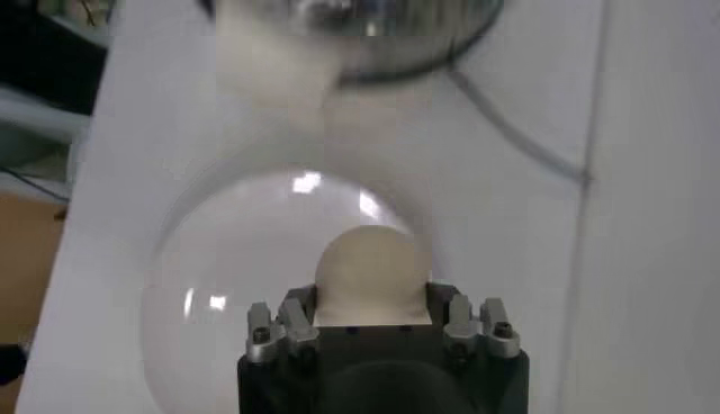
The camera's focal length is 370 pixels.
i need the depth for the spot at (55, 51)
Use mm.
793
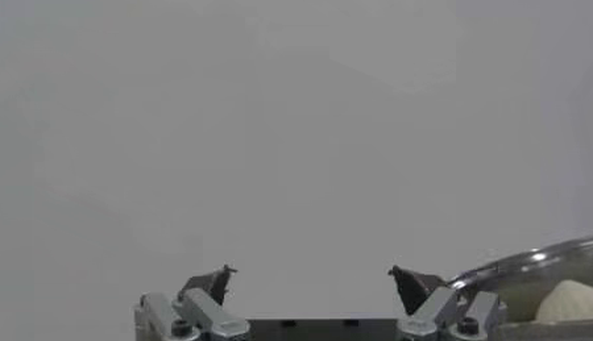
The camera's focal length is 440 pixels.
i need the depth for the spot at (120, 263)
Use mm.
592
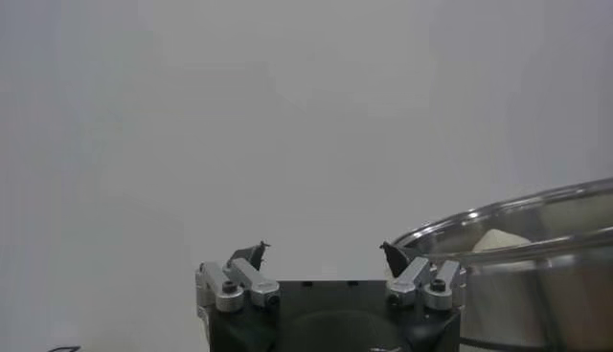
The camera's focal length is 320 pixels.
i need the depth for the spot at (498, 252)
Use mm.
221
